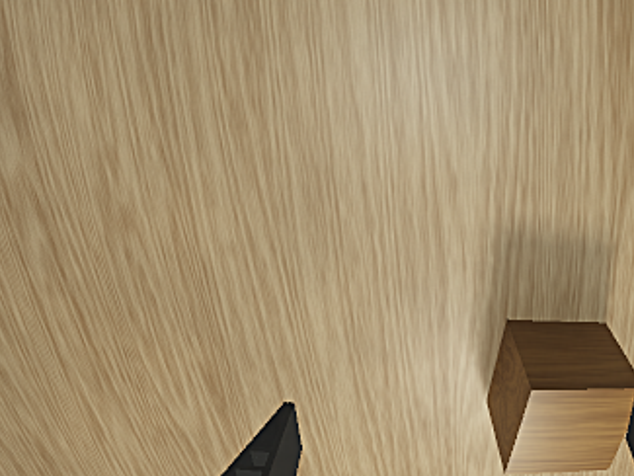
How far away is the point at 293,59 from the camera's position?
0.736ft

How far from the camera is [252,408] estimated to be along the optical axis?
12.09 inches

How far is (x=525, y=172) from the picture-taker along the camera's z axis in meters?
0.23

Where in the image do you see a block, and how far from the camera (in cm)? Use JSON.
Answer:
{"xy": [560, 396], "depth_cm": 22.1}

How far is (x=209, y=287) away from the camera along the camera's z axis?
0.903 feet

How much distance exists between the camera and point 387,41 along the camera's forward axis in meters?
0.22

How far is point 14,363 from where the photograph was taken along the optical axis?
1.038 feet

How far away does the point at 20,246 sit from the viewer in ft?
0.92
